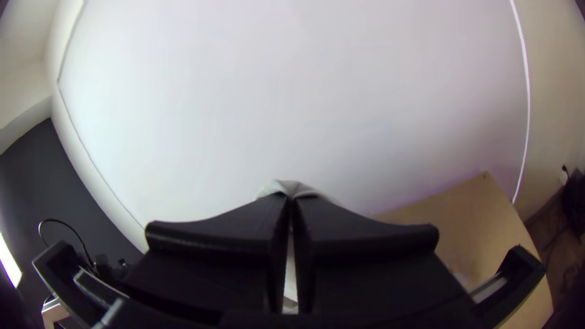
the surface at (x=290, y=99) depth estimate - 18.2 inches
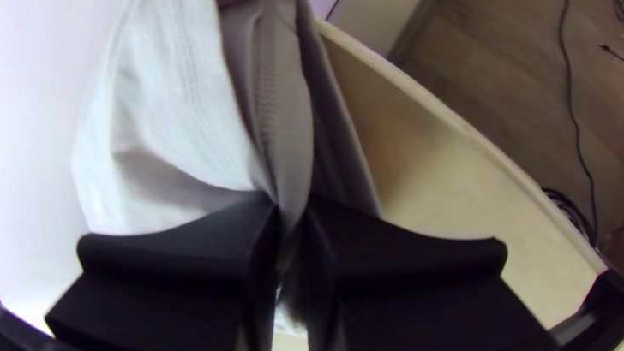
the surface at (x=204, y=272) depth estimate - 1.6 inches
